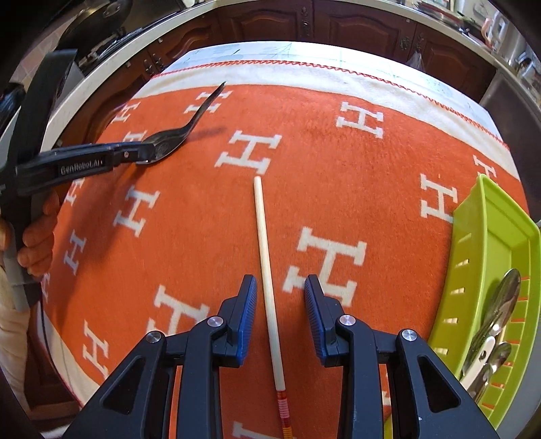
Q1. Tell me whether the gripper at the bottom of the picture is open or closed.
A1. It is open.

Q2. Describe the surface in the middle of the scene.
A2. It is a table or counter covered with an orange cloth that has a white geometric pattern.

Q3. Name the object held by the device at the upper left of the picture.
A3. A dark spoon.

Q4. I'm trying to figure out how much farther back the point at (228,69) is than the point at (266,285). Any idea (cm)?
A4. Approximately 10.4 cm

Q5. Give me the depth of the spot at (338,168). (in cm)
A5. Approximately 15.5 cm

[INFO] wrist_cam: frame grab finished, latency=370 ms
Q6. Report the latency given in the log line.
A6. The logged latency is 370 ms.

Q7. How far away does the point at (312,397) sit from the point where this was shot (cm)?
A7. Approximately 10.2 cm

